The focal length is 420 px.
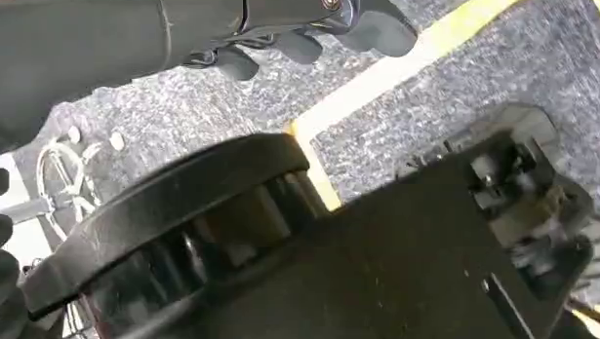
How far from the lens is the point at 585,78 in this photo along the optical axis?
52.6cm

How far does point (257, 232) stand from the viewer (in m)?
0.151

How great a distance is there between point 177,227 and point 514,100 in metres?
0.564

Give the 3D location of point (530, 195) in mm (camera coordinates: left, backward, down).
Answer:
(-114, -208, 13)

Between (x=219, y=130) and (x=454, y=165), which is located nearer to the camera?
(x=454, y=165)

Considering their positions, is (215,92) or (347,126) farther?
(215,92)

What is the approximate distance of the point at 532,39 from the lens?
548 millimetres

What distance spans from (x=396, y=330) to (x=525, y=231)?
0.094 m

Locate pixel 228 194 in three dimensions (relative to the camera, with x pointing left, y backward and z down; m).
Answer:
(0.025, -0.149, 0.009)

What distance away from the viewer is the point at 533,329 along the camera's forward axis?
178 mm

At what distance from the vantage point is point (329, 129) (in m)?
0.754

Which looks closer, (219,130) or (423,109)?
(423,109)

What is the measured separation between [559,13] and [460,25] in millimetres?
122

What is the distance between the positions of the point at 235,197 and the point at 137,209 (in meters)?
0.034

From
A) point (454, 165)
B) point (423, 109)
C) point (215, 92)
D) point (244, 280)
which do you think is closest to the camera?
point (244, 280)

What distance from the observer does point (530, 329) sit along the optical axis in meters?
0.178

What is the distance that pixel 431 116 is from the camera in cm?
64.8

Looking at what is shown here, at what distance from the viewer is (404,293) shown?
156 millimetres

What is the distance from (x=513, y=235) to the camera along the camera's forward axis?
0.651ft

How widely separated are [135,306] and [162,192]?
40 mm

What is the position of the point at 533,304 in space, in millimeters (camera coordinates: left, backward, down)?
(-102, -185, 59)

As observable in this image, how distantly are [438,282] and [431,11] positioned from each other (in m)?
0.545

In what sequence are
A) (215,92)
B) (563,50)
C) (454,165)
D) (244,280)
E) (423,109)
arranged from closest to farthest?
1. (244,280)
2. (454,165)
3. (563,50)
4. (423,109)
5. (215,92)
